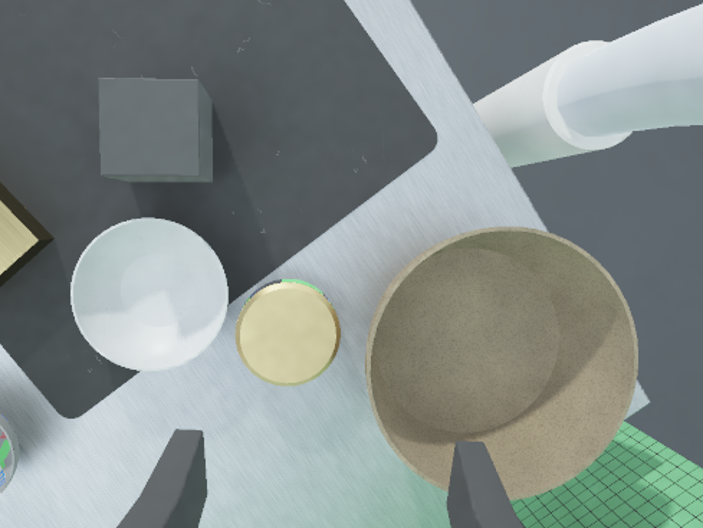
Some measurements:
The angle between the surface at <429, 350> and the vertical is 90 deg.
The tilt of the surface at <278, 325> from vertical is 90 deg.
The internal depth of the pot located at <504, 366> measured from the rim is 8.2cm.
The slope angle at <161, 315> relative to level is 0 deg.
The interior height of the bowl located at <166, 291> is 2.9cm.
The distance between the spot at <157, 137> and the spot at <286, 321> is 17.0cm.
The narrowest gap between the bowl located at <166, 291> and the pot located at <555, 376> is 11.3cm.
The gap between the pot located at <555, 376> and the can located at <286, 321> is 2.3cm.
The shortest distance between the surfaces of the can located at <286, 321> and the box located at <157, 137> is 9.5cm.
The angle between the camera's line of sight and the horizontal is 82 deg.
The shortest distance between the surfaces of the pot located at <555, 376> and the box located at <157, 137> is 15.6cm.
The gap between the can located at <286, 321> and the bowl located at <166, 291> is 1.0cm.
